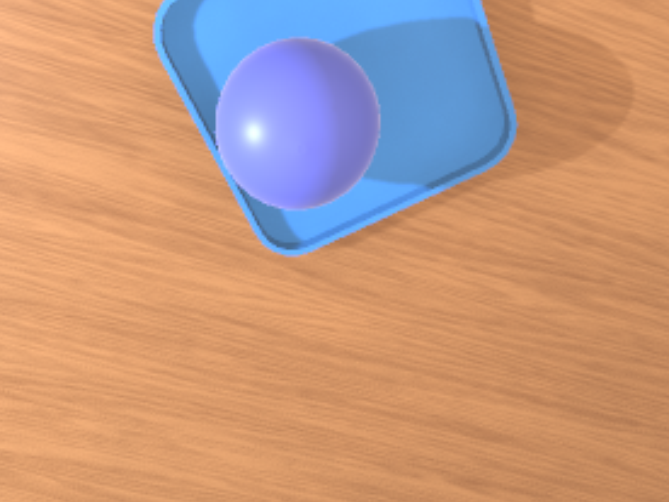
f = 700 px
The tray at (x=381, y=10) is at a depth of 26.3 cm.
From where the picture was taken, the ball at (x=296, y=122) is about 21.9 cm away.
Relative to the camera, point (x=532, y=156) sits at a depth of 29.4 cm.
